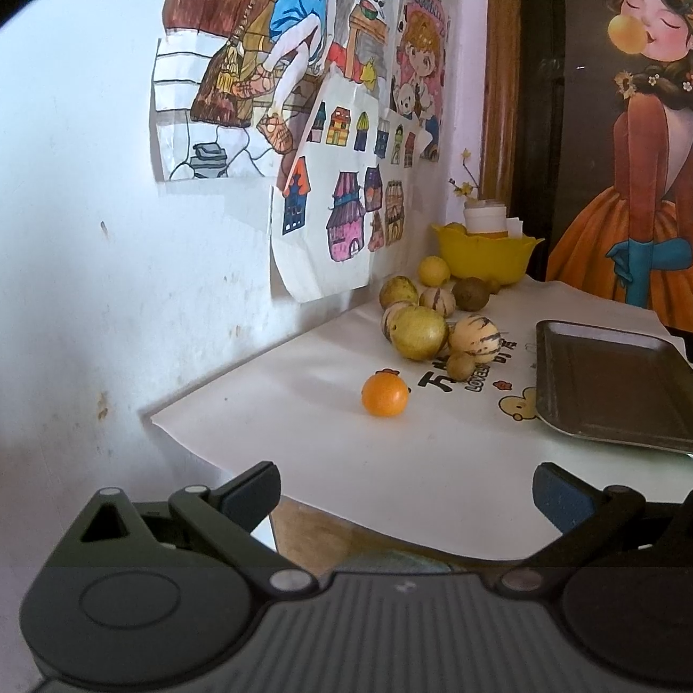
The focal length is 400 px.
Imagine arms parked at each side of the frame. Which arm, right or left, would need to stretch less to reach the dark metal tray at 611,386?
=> Right.
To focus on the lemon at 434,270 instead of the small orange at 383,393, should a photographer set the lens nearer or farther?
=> Farther.
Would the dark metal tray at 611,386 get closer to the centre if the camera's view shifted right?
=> Yes.
